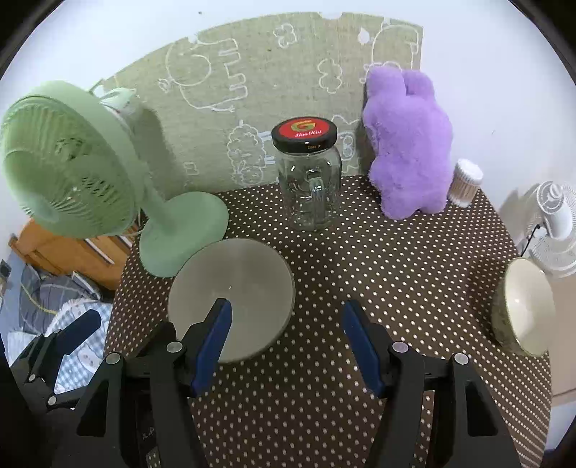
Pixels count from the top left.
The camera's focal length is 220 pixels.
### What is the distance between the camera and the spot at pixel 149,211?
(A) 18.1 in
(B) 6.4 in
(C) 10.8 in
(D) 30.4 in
(C)

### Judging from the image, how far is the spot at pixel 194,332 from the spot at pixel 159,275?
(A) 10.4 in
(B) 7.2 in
(A)

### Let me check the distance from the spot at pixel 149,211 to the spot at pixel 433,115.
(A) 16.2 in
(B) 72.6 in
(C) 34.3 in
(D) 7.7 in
(A)

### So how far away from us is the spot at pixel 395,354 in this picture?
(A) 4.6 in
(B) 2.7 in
(B)

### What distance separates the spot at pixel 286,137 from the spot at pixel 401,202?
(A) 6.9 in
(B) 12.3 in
(A)

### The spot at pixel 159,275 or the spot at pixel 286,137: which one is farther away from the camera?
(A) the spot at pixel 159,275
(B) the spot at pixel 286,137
(A)

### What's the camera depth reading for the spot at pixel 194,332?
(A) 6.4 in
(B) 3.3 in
(B)

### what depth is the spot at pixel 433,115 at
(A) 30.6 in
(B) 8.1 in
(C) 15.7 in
(B)

